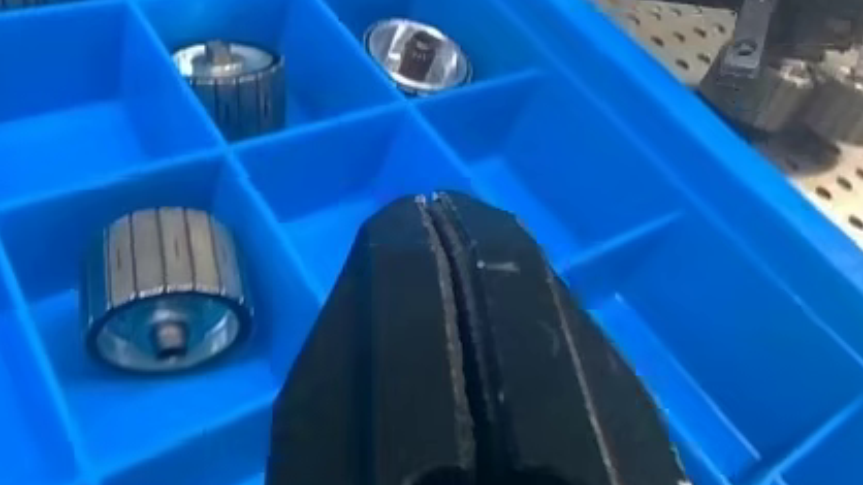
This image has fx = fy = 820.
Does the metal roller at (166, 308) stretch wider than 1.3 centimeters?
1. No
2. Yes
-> 2.
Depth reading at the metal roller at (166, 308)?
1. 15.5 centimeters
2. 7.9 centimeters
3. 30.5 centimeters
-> 1.
